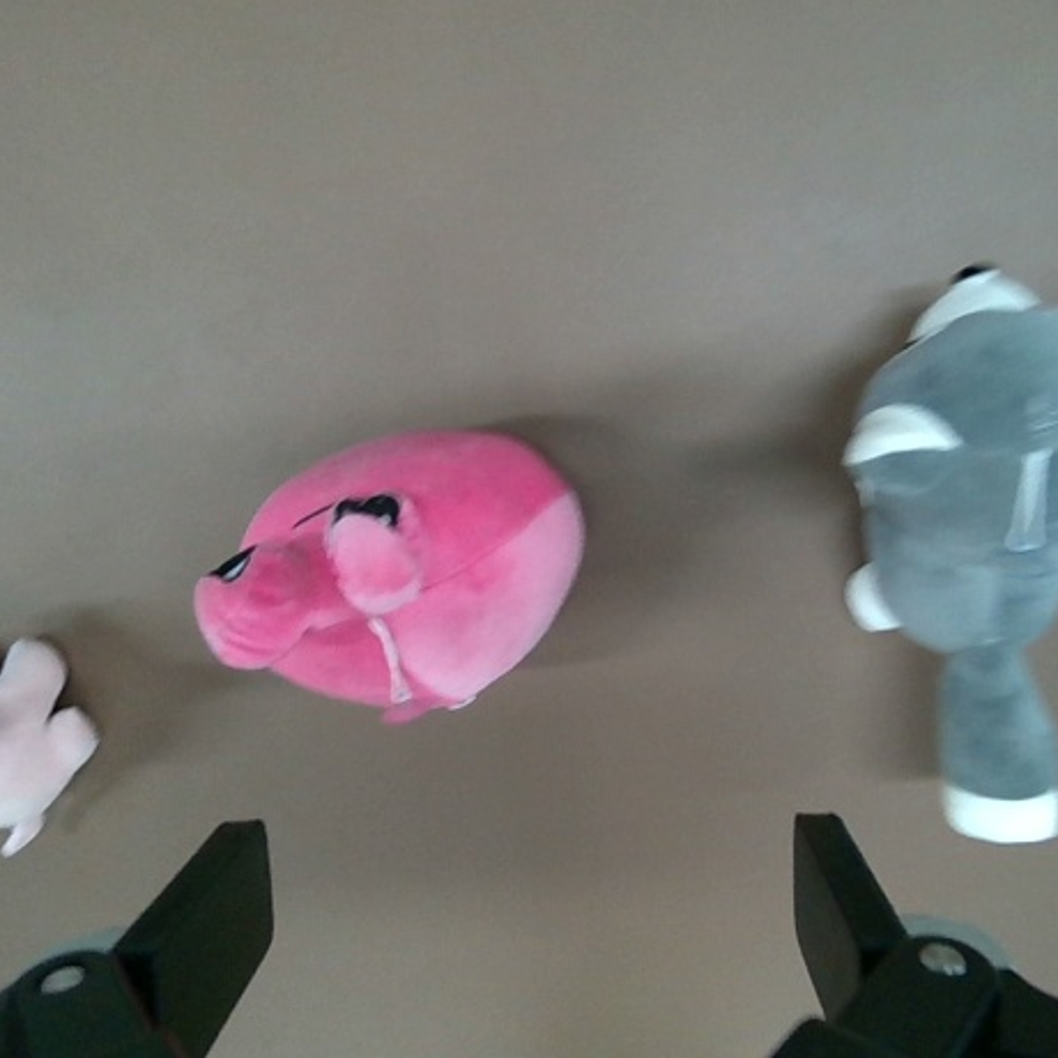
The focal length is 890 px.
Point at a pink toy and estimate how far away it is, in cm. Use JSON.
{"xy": [410, 564], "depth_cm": 36.8}
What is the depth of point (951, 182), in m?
0.470
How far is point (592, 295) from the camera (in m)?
0.510
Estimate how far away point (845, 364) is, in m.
0.498
